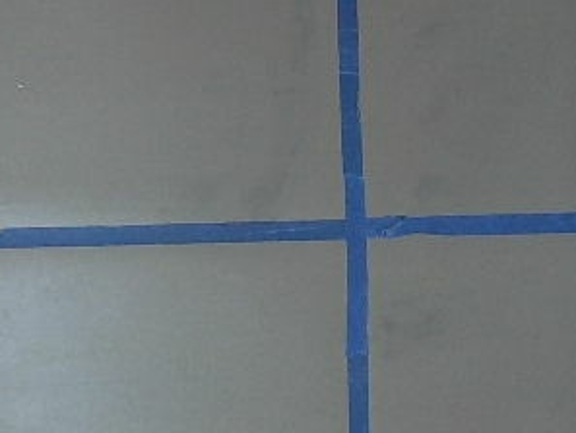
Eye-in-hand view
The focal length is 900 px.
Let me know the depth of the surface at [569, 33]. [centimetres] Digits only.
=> 43.9
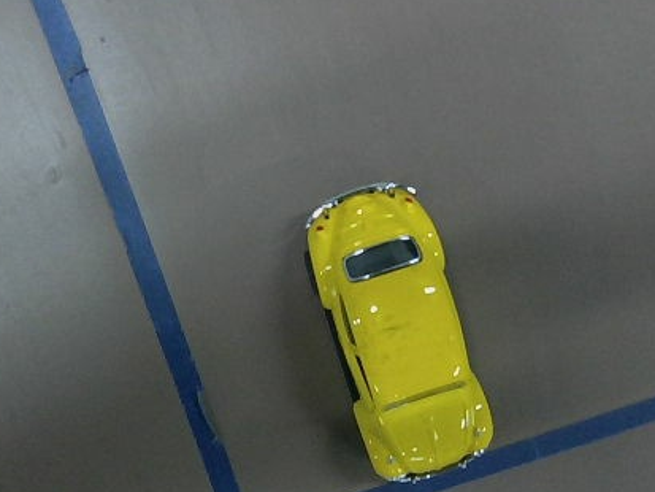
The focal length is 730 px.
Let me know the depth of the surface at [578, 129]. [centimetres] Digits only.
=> 26.9
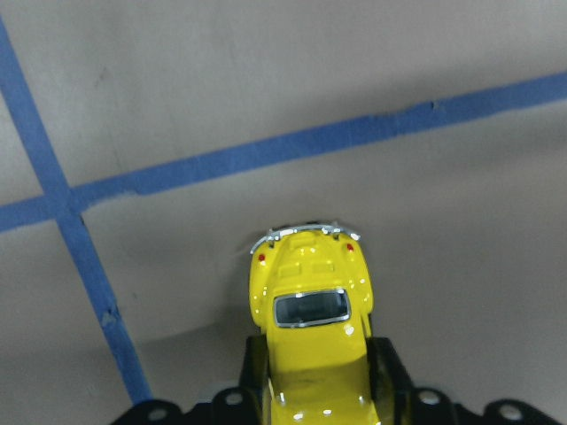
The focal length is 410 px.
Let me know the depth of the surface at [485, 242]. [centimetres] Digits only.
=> 18.2
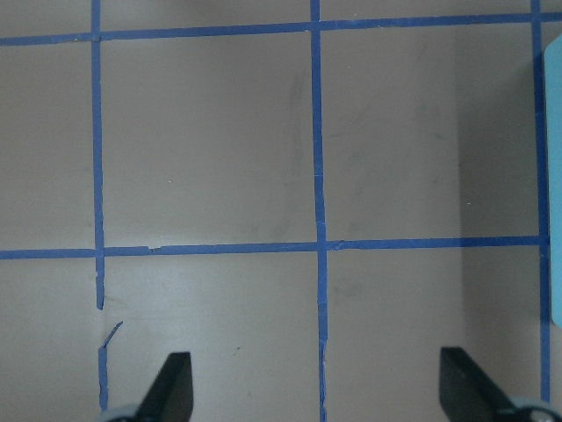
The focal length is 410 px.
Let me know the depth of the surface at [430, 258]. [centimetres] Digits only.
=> 44.4
